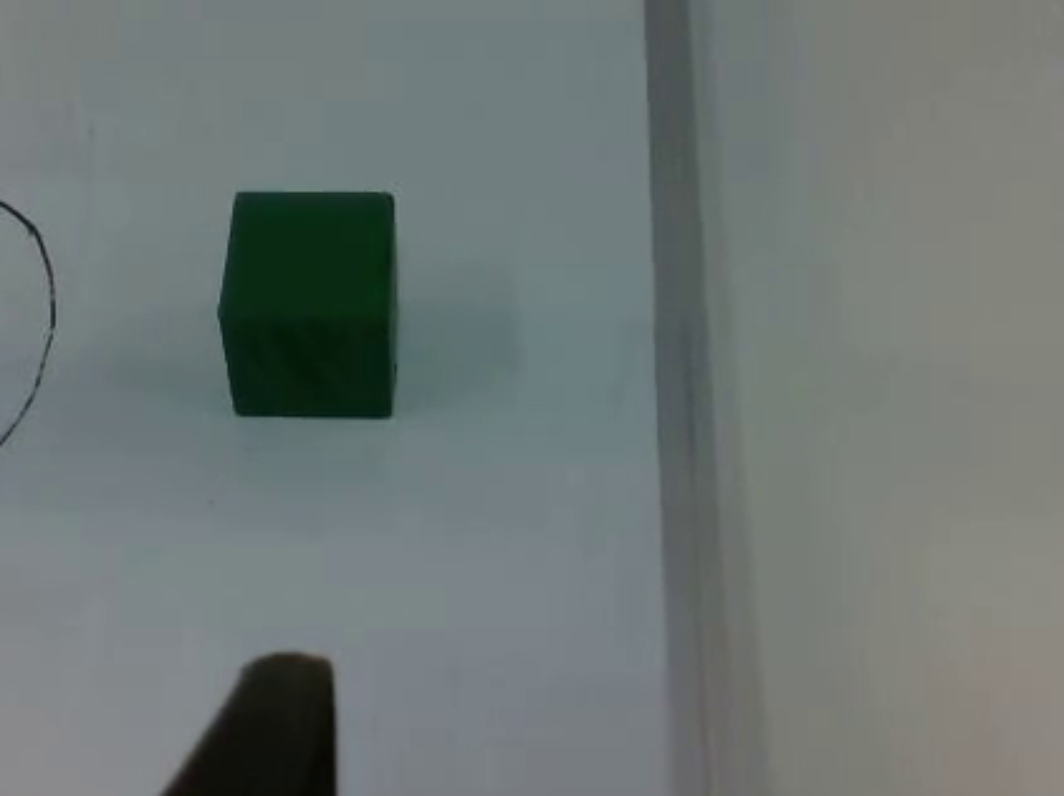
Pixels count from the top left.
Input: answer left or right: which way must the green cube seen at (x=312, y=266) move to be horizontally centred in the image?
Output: Right.
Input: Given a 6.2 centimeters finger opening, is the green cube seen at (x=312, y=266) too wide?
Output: No.
